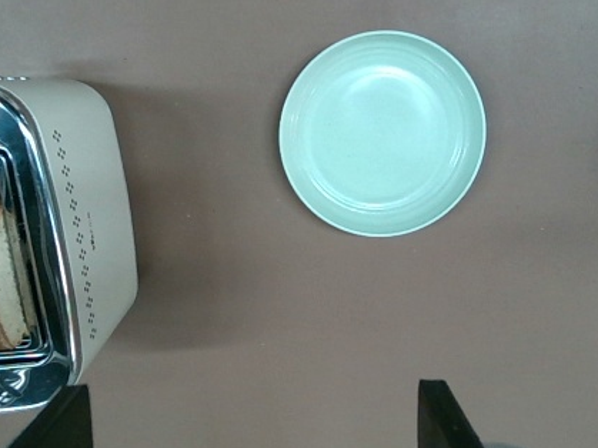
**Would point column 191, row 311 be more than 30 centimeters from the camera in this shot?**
yes

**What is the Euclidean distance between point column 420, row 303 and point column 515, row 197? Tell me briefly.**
Roughly 14.8 centimeters.

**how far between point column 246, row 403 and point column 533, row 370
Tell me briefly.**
31.8 centimeters or so.

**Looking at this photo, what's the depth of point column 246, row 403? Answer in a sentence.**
It's roughly 62.7 centimeters from the lens.

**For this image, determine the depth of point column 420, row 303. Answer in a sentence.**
That's 59.7 centimeters.

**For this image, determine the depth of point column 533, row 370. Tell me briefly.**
Depth: 62.0 centimeters.

